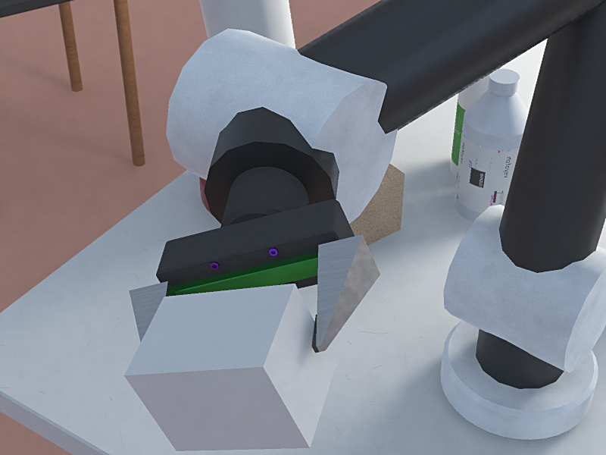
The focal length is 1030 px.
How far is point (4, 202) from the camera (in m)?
2.22
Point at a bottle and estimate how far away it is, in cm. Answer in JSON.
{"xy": [489, 145], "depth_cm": 103.1}
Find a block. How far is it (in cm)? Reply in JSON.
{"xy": [233, 370], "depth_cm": 45.5}
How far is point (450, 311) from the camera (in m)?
0.85
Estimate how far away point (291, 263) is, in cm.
53.6
